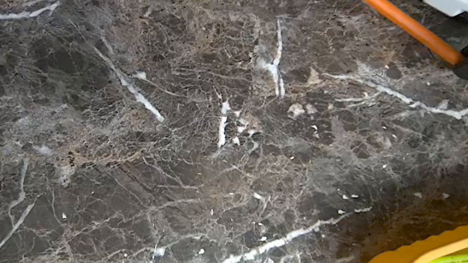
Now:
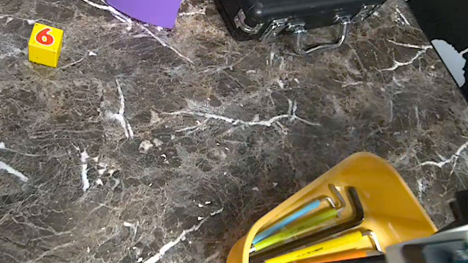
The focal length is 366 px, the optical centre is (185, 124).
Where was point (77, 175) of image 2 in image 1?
[214, 127]
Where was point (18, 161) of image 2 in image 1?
[156, 97]
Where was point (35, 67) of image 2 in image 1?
out of view
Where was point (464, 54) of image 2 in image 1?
out of view
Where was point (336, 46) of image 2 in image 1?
out of view
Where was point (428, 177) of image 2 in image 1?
out of view
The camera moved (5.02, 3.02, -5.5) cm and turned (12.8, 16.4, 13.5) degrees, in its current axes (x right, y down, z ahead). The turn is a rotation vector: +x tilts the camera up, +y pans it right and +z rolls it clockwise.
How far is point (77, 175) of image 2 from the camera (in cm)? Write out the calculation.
Same point in image 1: (214, 127)
Lens distortion: small
With the camera's turn undone = (214, 127) rotated by (-12.8, -16.4, -13.5) degrees = (118, 216)
Parallax in x = 118 - 77 = 41 px
Pixels from centre = 118 - 185 = -67 px
Depth = (focal length × move right - pixels from centre × move ahead) / parallax = (366 × 5.02 - (-67) × (-5.5)) / 41 = (1837.32 - 368.5) / 41 = 1468.82 / 41 = 35.8 cm
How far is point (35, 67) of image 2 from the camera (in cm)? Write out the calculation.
Same point in image 1: out of view, so can't triangulate
Depth by eye ≈ 39.4 cm
